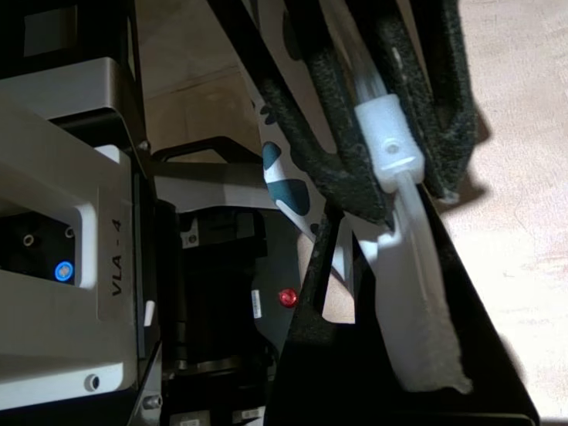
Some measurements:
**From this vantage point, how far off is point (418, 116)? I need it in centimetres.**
7.1

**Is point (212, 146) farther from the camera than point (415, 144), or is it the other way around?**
point (212, 146)

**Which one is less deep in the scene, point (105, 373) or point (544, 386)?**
point (544, 386)

